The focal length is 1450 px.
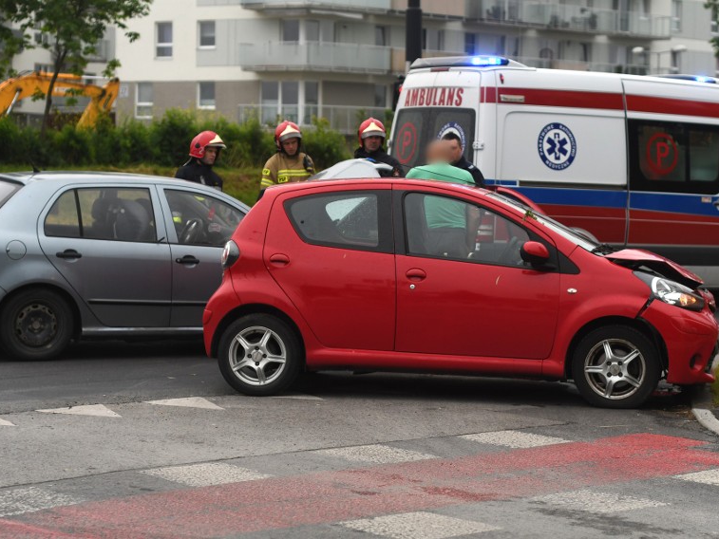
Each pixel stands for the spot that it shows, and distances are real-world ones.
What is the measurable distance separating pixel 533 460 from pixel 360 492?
138 cm

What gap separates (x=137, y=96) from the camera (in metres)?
68.1

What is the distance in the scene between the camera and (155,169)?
32.0 metres

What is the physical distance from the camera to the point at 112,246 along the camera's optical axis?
38.9ft

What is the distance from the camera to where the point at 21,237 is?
11.5m

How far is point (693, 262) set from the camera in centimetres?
1647

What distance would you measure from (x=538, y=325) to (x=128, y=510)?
3.95 metres

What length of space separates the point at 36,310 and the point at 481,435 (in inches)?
173

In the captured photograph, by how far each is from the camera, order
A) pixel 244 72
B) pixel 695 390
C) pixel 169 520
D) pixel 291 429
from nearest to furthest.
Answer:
pixel 169 520
pixel 291 429
pixel 695 390
pixel 244 72

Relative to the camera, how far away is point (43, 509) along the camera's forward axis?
6.61m

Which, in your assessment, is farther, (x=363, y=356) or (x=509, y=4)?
(x=509, y=4)

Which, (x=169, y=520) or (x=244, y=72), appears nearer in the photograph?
(x=169, y=520)

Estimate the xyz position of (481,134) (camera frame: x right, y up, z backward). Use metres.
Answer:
(1.27, 1.41, -15.09)

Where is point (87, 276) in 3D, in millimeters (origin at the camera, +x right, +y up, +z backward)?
(-2186, -57, -11689)

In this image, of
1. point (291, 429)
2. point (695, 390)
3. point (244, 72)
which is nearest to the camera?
point (291, 429)

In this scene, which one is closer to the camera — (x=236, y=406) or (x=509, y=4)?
(x=236, y=406)

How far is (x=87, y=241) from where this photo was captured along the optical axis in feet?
38.7

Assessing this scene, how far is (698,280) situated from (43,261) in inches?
200

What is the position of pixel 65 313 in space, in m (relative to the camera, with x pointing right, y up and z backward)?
(-2.37, -0.36, -11.71)

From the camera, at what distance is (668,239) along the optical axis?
16.3 metres

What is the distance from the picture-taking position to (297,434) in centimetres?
872

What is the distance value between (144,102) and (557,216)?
5442 centimetres

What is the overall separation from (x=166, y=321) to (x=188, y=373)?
32.2 inches
